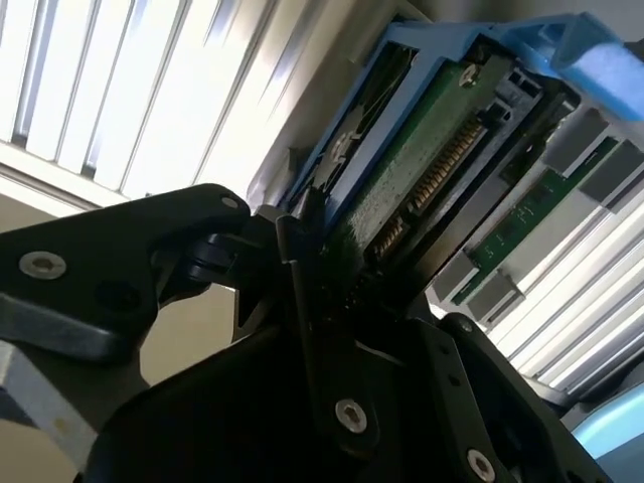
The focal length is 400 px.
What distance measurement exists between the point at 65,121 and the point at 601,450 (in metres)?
0.492

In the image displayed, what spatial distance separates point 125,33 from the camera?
21.2cm

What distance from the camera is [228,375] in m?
0.072

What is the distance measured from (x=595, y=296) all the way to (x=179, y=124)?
0.332 metres

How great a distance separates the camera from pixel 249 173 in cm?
25.4

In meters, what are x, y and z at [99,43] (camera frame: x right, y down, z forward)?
(-0.121, -0.107, 0.215)

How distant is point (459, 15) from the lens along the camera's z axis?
208 millimetres

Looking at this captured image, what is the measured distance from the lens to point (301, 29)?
0.213 meters

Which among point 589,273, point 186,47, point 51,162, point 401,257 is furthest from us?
point 589,273

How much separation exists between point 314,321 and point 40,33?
9.22 inches

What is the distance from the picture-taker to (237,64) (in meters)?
0.221

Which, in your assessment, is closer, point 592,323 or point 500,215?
point 500,215

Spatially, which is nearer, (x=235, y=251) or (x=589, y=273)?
(x=235, y=251)

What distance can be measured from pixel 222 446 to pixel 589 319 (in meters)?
0.357

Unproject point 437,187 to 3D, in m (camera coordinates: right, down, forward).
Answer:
(0.029, -0.013, 0.100)

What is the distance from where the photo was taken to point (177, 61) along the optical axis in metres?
0.220

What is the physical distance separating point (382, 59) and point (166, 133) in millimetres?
138

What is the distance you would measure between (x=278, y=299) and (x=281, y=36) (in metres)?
0.173

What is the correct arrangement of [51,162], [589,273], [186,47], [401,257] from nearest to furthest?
[401,257] → [186,47] → [51,162] → [589,273]

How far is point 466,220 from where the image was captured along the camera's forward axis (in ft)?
0.326

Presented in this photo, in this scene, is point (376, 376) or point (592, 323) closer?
point (376, 376)

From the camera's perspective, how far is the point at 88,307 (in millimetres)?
65

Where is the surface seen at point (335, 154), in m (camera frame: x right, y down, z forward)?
(0.006, -0.036, 0.170)
